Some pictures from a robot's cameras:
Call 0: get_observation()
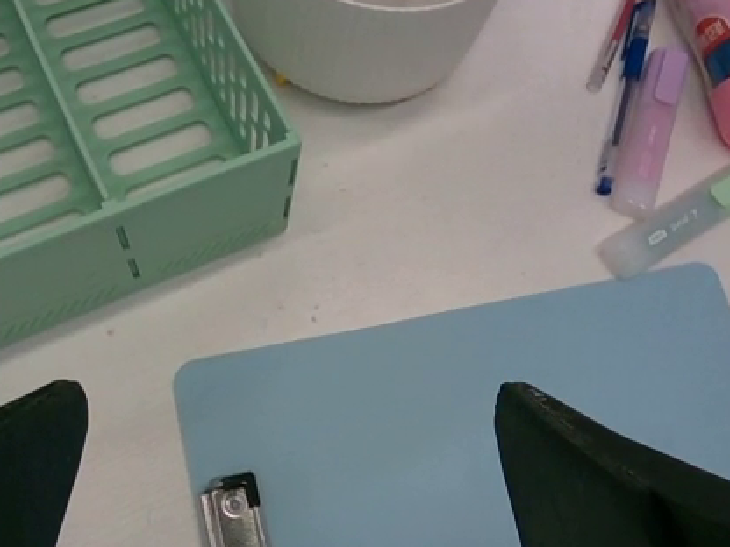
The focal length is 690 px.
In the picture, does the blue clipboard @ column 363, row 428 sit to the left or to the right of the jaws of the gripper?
right
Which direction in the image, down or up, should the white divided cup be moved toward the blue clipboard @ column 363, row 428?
down
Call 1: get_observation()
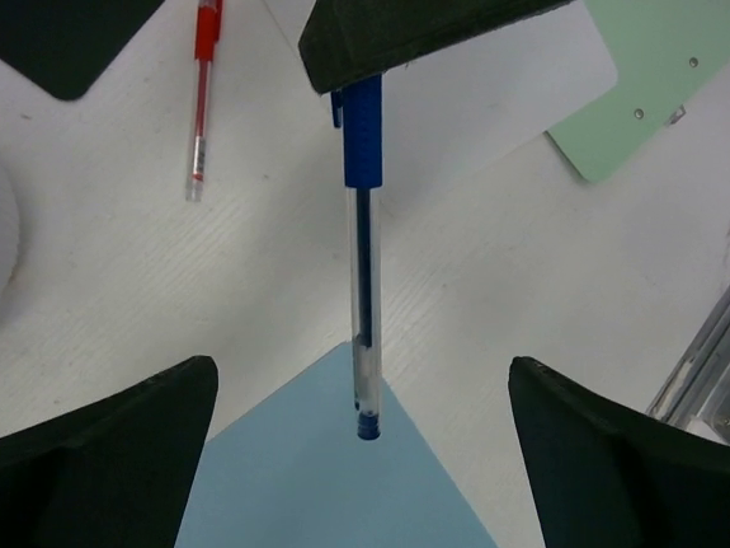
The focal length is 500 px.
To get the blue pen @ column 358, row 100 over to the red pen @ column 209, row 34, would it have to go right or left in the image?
left
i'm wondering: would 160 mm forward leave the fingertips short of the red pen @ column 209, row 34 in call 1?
yep
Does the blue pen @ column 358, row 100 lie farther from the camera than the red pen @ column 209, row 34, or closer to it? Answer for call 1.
closer
